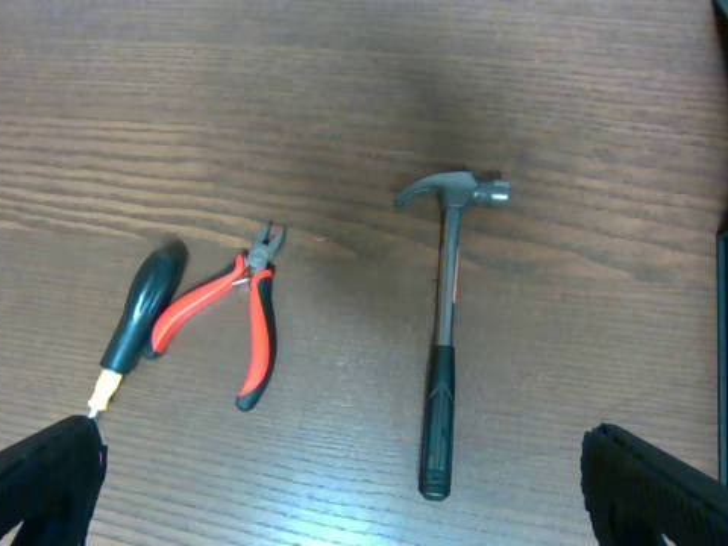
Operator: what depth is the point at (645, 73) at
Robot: 31.4cm
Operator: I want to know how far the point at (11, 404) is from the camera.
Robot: 29.0cm
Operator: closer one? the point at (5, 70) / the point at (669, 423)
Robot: the point at (669, 423)
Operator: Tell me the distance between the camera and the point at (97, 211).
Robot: 31.3cm
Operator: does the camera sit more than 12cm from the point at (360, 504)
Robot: yep
